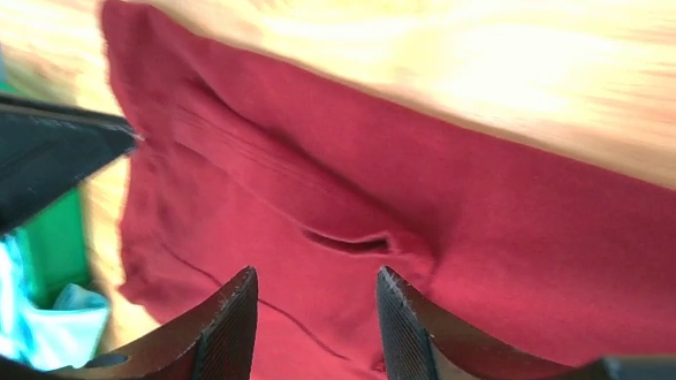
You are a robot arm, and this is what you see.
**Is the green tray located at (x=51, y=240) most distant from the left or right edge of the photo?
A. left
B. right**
B

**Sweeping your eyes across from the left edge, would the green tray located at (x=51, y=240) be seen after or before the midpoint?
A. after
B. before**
B

